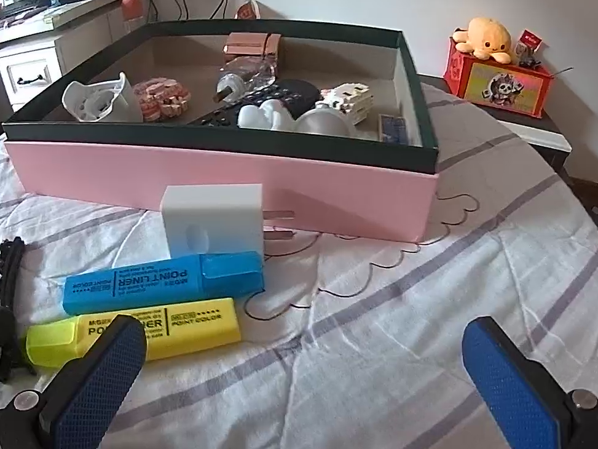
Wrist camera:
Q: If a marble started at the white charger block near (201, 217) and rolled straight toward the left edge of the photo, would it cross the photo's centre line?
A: no
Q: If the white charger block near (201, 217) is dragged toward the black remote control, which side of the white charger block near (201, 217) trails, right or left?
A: left
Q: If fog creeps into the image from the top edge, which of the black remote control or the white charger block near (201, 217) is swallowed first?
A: the black remote control
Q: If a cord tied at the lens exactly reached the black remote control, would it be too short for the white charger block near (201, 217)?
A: no
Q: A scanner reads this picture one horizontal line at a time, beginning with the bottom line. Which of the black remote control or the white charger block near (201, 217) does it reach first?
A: the white charger block
